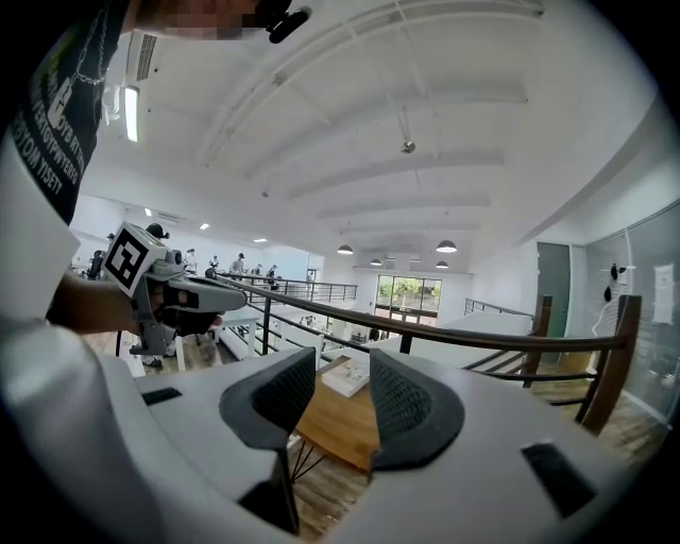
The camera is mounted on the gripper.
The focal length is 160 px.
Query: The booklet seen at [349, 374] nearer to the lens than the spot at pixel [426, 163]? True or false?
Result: True.
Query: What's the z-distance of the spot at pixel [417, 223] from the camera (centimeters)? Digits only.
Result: 558.0
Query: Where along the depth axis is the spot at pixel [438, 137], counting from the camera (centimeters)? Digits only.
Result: 208.4
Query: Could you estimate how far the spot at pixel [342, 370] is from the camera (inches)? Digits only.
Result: 29.5
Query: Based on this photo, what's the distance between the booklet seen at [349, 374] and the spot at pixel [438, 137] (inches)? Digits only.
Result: 141.9
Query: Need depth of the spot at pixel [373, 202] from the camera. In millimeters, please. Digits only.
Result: 4965
